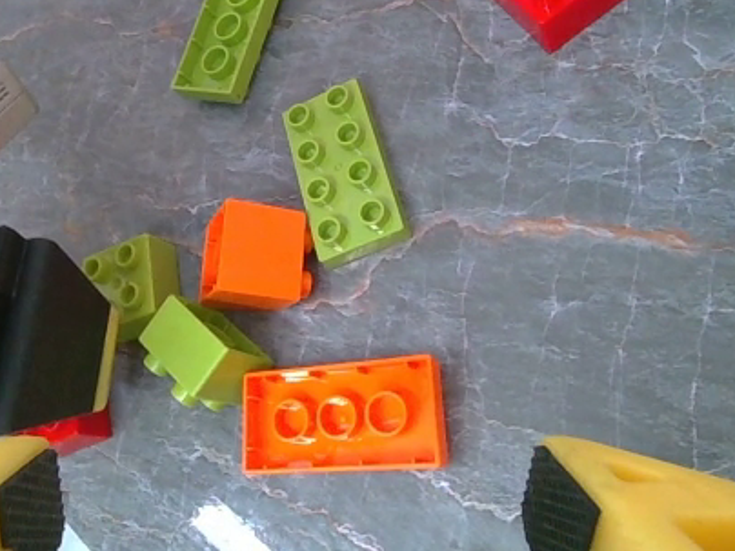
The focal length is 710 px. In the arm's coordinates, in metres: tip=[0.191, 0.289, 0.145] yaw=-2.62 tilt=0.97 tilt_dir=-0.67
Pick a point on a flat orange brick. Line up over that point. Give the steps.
Flat orange brick: pixel (346, 413)
Spot straight below the gripper: (511, 497)
Gap right in the image: about -0.045 m
Gap up in the image: about 0.025 m
Image right, in the arm's axes = (cos(yaw), sin(yaw)) = (cos(-2.62), sin(-2.62)) = (-0.867, -0.498)
Image up, in the arm's axes = (-sin(yaw), cos(yaw)) = (0.498, -0.867)
Move = gap right * image right + gap up * image up = -0.045 * (-0.867, -0.498) + 0.025 * (0.498, -0.867) = (0.051, 0.001) m
Goal = tip + move = (0.191, 0.289) + (0.051, 0.001) = (0.242, 0.290) m
Length of the move = sqrt(0.051^2 + 0.001^2) = 0.051 m
Lined up to begin with (within 0.02 m)? 0.051 >= 0.02, so no
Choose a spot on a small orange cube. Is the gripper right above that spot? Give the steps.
Small orange cube: pixel (255, 255)
Spot straight below the gripper: (511, 497)
Gap right in the image: about -0.069 m
Gap up in the image: about 0.075 m
Image right, in the arm's axes = (cos(yaw), sin(yaw)) = (cos(-2.62), sin(-2.62)) = (-0.867, -0.498)
Image up, in the arm's axes = (-sin(yaw), cos(yaw)) = (0.498, -0.867)
Move = gap right * image right + gap up * image up = -0.069 * (-0.867, -0.498) + 0.075 * (0.498, -0.867) = (0.097, -0.031) m
Goal = tip + move = (0.191, 0.289) + (0.097, -0.031) = (0.288, 0.258) m
Length of the move = sqrt(0.097^2 + (-0.031)^2) = 0.102 m
Lined up (within 0.02 m)? 0.102 >= 0.02, so no
